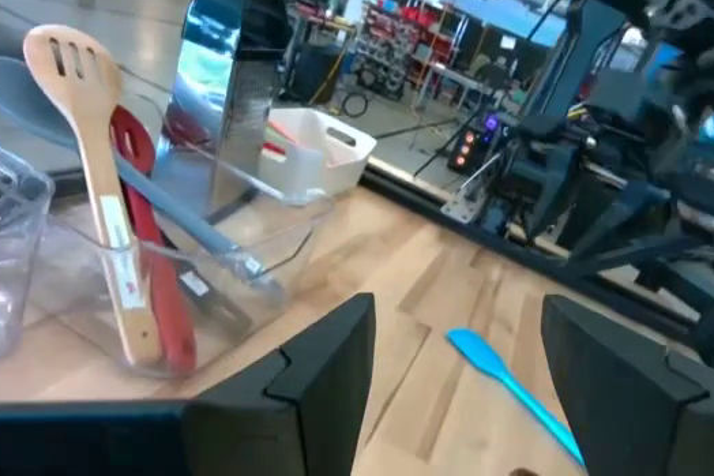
**If this photo were printed across a two-page spread, which page would the red spatula at pixel column 135, row 146 be on, right or left?**
left

**In photo terms, if a rope tied to the slotted wooden spatula at pixel column 71, row 66 is pulled rightwards, does the slotted wooden spatula at pixel column 71, row 66 move toward the centre or away from the centre?**
toward the centre

**Suppose two copies of the red spatula at pixel column 135, row 146 slid sideways at the same speed in opposite directions. Which way, right or left, is the one that exits the photo first going?**
left

**Cropping in from just one edge, from which edge, bottom or top, would the red spatula at pixel column 135, row 146 survive longer than the slotted wooden spatula at pixel column 71, row 66?**
top

**Is 'go left' good advice for getting the gripper to the slotted wooden spatula at pixel column 71, row 66, judging by the camera view?**
yes

